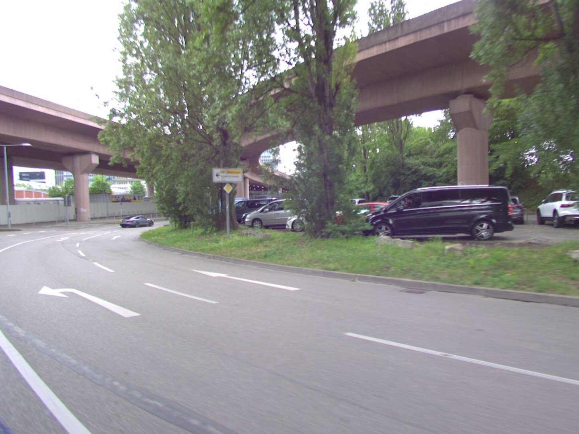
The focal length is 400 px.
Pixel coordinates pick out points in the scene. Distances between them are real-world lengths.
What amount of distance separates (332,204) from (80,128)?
166 ft

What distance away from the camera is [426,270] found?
30.2 ft

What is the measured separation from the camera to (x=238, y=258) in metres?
13.7

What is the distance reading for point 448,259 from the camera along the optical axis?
10182 millimetres

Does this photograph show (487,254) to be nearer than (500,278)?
No

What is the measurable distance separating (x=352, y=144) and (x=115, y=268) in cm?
882

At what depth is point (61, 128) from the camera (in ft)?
177

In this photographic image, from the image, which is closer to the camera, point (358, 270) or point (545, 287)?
point (545, 287)

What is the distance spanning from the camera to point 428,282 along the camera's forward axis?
8.34m

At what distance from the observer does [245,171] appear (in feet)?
71.3

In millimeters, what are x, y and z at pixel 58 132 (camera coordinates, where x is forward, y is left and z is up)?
(53469, 30751, 10891)

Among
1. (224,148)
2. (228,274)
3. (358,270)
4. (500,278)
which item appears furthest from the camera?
(224,148)

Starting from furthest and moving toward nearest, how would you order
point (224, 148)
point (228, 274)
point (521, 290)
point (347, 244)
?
point (224, 148)
point (347, 244)
point (228, 274)
point (521, 290)

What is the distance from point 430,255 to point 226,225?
44.9 ft

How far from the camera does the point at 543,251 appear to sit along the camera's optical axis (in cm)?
999

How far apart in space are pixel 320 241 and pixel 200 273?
15.3 ft

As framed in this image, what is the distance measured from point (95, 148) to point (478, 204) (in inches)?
2336

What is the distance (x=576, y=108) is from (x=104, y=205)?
75794mm

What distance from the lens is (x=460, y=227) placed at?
13.8m

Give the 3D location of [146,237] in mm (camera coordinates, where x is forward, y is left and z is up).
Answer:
(26519, 9495, -1351)

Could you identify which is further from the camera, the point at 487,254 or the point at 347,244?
the point at 347,244

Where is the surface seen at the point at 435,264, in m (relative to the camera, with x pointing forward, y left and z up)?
(9.87, -3.65, -1.16)

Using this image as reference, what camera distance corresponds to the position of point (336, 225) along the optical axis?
45.3ft
